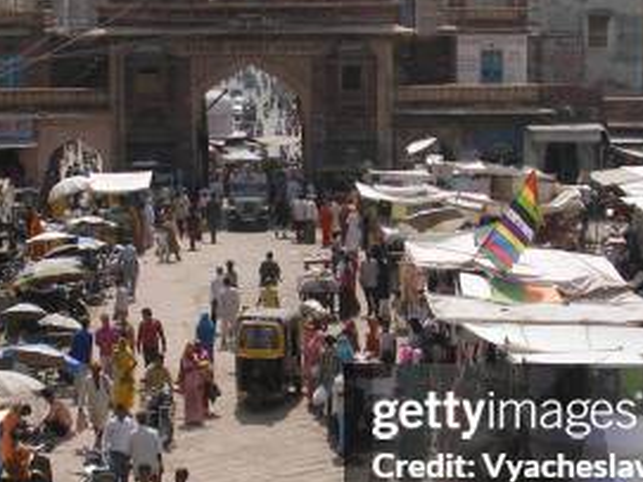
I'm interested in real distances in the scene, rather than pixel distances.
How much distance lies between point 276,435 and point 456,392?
3.22 meters

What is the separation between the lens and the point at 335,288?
28664 millimetres

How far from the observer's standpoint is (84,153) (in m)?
54.4

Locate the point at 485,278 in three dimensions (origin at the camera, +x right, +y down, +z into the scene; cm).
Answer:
(161, 37, 2138)

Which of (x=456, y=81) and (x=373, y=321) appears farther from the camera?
(x=456, y=81)

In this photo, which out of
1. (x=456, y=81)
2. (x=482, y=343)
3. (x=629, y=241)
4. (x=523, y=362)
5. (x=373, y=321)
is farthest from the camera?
(x=456, y=81)

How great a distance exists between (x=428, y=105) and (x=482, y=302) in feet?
88.9

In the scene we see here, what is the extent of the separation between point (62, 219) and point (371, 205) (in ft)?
16.9

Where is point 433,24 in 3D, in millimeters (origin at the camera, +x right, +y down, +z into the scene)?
(3391, -6580, 66356)

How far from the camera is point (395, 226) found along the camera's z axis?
2970cm

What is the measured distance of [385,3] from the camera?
47.2 metres

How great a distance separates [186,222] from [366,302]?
1015 centimetres

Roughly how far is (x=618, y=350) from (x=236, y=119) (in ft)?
202

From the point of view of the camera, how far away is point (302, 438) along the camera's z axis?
21.4 metres

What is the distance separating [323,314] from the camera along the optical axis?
83.6 feet

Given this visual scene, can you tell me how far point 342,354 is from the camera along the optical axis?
21961 mm

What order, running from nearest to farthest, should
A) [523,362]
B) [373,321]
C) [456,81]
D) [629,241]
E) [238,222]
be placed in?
1. [523,362]
2. [373,321]
3. [629,241]
4. [238,222]
5. [456,81]

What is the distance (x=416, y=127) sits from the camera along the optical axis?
152 ft

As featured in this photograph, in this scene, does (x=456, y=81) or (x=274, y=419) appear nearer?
(x=274, y=419)

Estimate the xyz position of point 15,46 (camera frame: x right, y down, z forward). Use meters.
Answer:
(-7.24, -4.61, 51.03)

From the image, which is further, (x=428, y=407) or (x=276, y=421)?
(x=276, y=421)

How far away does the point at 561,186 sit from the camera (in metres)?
39.3

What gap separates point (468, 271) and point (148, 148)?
80.2 ft
